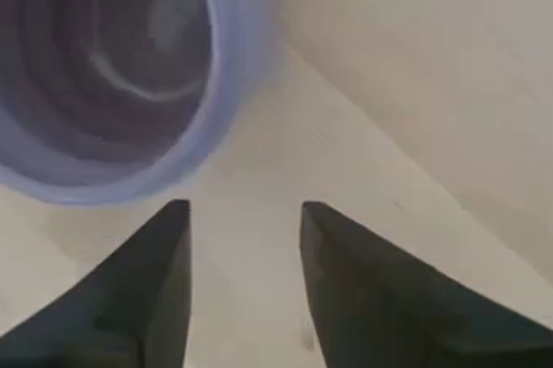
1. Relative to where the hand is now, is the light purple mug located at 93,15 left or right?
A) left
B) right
A
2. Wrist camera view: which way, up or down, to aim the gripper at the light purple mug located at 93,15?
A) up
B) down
A
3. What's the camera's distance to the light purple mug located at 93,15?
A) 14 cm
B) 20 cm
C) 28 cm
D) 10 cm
B
